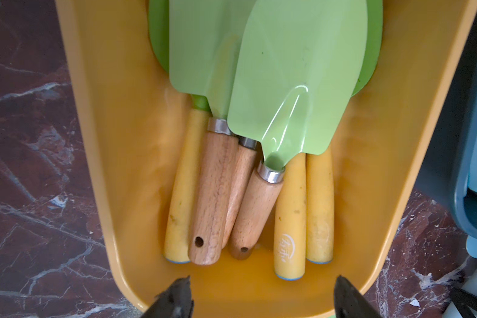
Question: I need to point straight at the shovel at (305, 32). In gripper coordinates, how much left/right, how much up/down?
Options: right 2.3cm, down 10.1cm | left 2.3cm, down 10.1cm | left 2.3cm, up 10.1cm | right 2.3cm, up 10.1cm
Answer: right 2.3cm, up 10.1cm

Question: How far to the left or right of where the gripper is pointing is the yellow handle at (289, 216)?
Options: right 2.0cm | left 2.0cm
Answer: right 2.0cm

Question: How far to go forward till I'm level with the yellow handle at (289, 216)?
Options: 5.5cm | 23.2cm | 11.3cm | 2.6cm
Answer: 5.5cm

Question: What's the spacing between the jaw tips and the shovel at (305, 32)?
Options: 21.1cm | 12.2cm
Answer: 12.2cm

